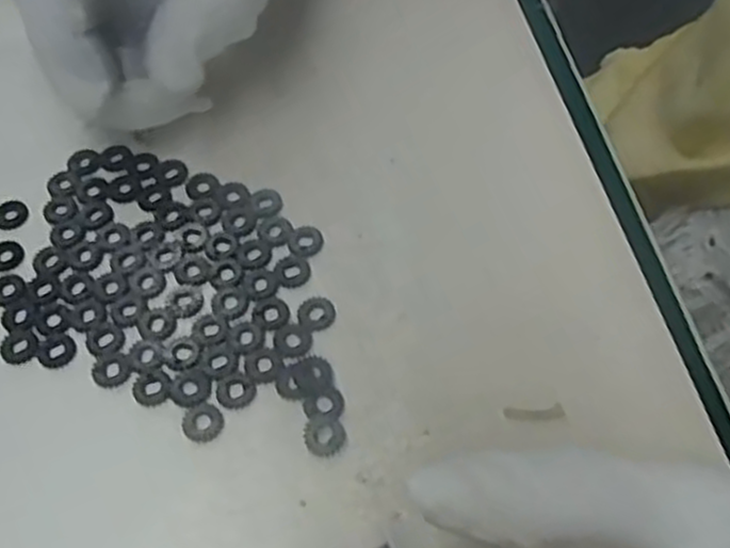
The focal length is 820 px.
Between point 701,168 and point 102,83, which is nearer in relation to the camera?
point 102,83

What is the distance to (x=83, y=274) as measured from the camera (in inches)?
9.57

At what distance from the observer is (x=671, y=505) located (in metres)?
0.17

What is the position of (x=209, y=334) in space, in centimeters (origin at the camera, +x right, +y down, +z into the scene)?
(-4.4, 1.7, 23.2)

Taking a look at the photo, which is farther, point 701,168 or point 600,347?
point 701,168

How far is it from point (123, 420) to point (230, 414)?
29 millimetres

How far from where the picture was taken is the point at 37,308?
238 millimetres

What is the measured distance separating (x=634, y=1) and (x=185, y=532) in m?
1.99

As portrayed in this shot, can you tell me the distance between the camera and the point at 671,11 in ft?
6.36

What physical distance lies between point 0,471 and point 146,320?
5.5 cm

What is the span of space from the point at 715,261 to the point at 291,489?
0.579 feet

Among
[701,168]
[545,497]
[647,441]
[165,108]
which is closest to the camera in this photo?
[545,497]

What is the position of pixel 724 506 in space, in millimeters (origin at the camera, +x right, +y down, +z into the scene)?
(71, 46, 167)

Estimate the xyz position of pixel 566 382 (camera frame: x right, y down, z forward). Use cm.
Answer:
(5.3, 2.8, 21.8)

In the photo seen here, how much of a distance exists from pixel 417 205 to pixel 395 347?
1.92 inches

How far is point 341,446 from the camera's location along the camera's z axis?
0.21m

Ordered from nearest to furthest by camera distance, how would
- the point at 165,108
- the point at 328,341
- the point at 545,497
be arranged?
the point at 545,497
the point at 328,341
the point at 165,108

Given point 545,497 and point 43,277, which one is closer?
point 545,497

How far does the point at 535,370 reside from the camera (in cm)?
22.0

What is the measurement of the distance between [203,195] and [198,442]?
82 millimetres

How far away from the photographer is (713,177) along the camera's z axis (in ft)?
0.95

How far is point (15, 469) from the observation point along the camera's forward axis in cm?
21.2

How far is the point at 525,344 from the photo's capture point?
0.735ft
